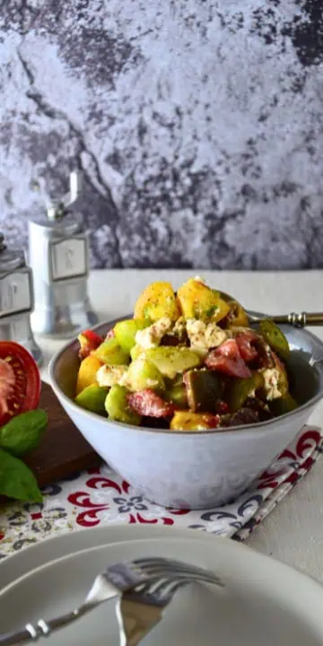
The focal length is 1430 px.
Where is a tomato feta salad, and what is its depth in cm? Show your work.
Location: (185, 362)
Endpoints: (81, 362), (285, 366)
Span in the image = sqrt((285 - 81)^2 + (366 - 362)^2) = 204 px
Real span ≈ 12.1 cm
Distance = focal length * real span / span in the image = 1430 * 12.1 / 204 = 84.8 cm
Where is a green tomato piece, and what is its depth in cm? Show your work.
Location: (173, 360)
Endpoints: (147, 358), (200, 362)
Span in the image = sqrt((200 - 147)^2 + (362 - 358)^2) = 53 px
Real span ≈ 3.1 cm
Distance = focal length * real span / span in the image = 1430 * 3.1 / 53 = 83.6 cm
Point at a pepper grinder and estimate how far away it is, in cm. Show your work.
Location: (61, 266)
Endpoints: (61, 336), (74, 171)
Span in the image = sqrt((74 - 61)^2 + (336 - 171)^2) = 166 px
Real span ≈ 14.0 cm
Distance = focal length * real span / span in the image = 1430 * 14.0 / 166 = 120.6 cm
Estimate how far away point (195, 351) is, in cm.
84.6
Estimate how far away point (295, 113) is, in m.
1.37
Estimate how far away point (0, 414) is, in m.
0.91
